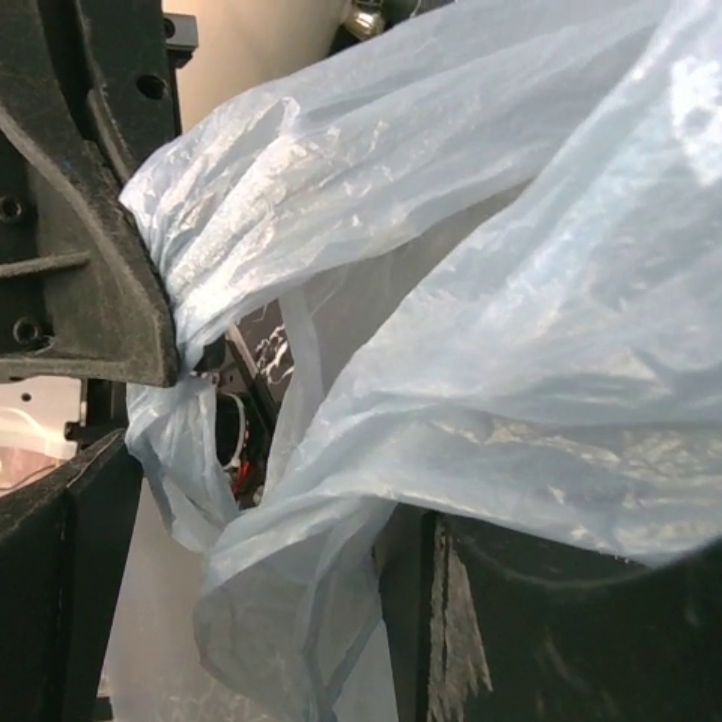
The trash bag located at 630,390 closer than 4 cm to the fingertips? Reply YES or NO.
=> NO.
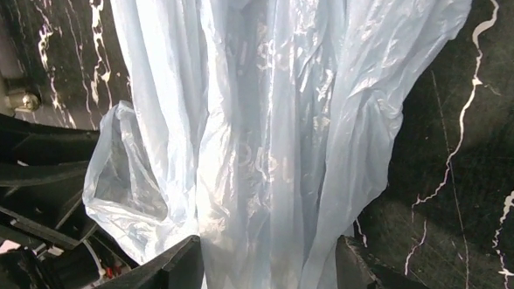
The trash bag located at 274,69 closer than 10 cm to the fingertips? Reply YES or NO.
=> YES.
